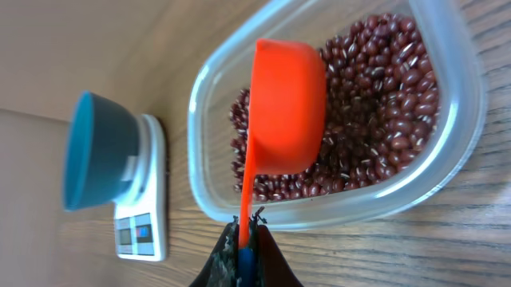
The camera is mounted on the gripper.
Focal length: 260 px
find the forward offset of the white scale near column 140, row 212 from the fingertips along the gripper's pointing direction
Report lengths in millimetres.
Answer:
216mm
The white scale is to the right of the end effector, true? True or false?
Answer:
false
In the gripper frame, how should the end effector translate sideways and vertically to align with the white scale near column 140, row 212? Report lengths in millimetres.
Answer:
left by 159mm, down by 169mm
